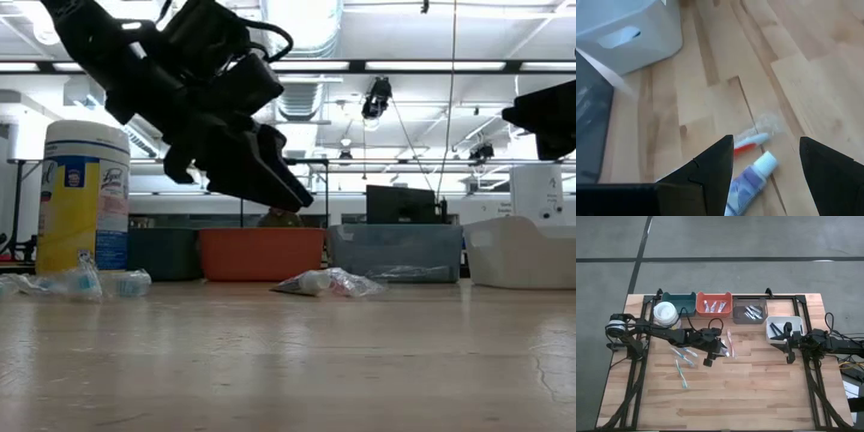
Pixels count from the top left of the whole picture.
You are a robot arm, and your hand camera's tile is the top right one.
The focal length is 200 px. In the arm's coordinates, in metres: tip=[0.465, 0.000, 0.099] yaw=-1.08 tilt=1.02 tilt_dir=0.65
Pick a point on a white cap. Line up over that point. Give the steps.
White cap: pixel (765, 163)
Going straight down, the gripper lands at: (784, 185)
Offset right in the picture ≈ -0.012 m
Offset up in the picture ≈ 0.014 m
Picture right, in the arm's axes = (cos(yaw), sin(yaw)) = (cos(-1.08), sin(-1.08)) = (0.471, -0.882)
Picture up, in the arm's axes = (-sin(yaw), cos(yaw)) = (0.882, 0.471)
Move = offset right · picture right + offset up · picture up = -0.012 · (0.471, -0.882) + 0.014 · (0.882, 0.471) = (0.007, 0.017) m
Goal = tip + move = (0.465, 0.000) + (0.007, 0.017) = (0.472, 0.017) m
Distance to move = √(0.007² + 0.017²) = 0.018 m
Lined up before the move (within 0.02 m)? 0.018 < 0.02, so yes
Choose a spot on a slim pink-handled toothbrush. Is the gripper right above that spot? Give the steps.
Slim pink-handled toothbrush: pixel (749, 140)
Going straight down, the gripper lands at: (784, 185)
Offset right in the picture ≈ -0.029 m
Offset up in the picture ≈ 0.044 m
Picture right, in the arm's axes = (cos(yaw), sin(yaw)) = (cos(-1.08), sin(-1.08)) = (0.471, -0.882)
Picture up, in the arm's axes = (-sin(yaw), cos(yaw)) = (0.882, 0.471)
Move = offset right · picture right + offset up · picture up = -0.029 · (0.471, -0.882) + 0.044 · (0.882, 0.471) = (0.025, 0.046) m
Goal = tip + move = (0.465, 0.000) + (0.025, 0.046) = (0.490, 0.046) m
Distance to move = √(0.025² + 0.046²) = 0.052 m
Lined up (within 0.02 m)? 0.052 ≥ 0.02, so no
